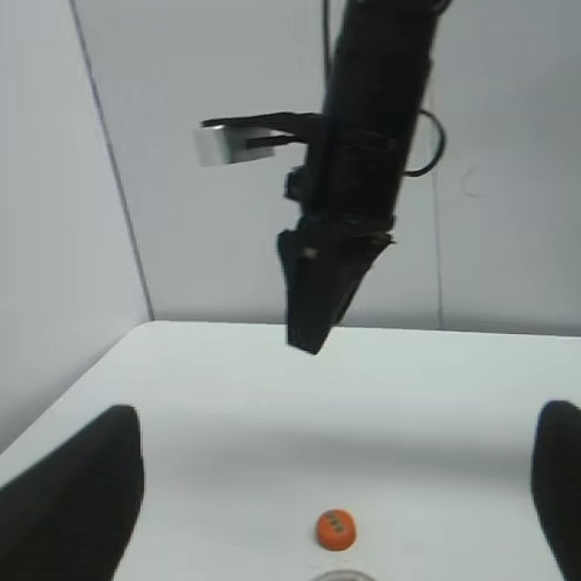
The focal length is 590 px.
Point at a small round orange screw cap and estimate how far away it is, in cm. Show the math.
Pixel: (337, 529)
Opposite edges: (335, 510), (335, 550)
Size in the image = 550 - 510 = 40 px
Real size ≈ 3.0 cm
Depth = focal length · real size / size in the image = 590 · 3.0 / 40 = 44.2 cm
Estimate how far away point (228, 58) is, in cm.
69.3
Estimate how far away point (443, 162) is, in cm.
69.6
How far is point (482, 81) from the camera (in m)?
0.64
